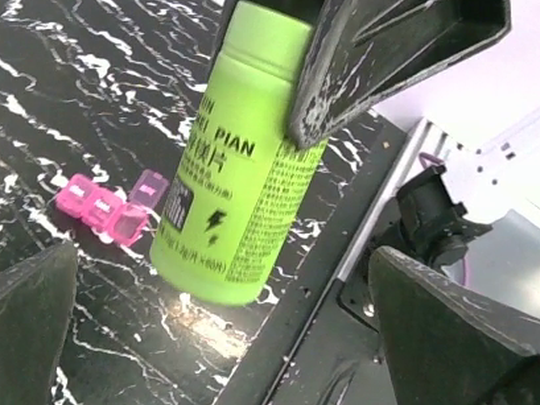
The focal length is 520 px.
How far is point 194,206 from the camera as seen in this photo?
190 mm

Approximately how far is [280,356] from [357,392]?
0.08 m

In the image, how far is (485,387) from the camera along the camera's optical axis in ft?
0.29

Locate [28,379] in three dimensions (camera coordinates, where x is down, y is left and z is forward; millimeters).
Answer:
(39, 53, 110)

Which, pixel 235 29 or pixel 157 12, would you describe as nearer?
pixel 235 29

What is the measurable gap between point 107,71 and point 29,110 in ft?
0.39

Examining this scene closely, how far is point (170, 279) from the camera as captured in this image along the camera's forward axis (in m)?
0.20

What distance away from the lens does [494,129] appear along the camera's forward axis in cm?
82.0

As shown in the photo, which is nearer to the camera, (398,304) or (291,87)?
(398,304)

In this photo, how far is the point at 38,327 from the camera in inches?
4.59

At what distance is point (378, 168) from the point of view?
2.451 feet

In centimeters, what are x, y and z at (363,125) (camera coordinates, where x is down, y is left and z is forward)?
(-11.4, -13.8, 77.7)

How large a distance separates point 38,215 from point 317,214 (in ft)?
1.06

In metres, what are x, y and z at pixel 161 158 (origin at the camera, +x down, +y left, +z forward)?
(-0.050, 0.125, 0.585)

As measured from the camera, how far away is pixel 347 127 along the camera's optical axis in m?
0.76

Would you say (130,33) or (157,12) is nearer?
(130,33)

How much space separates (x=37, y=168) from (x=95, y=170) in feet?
0.19

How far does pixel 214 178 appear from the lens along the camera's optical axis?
0.604 feet

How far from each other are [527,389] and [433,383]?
0.109ft

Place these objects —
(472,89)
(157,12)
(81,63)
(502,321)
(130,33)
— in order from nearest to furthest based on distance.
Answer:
(502,321) → (81,63) → (130,33) → (157,12) → (472,89)

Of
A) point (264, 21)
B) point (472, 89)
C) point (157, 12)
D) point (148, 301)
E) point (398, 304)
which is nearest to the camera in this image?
point (398, 304)

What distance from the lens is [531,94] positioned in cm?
76.6

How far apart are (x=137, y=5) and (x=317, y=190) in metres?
0.37
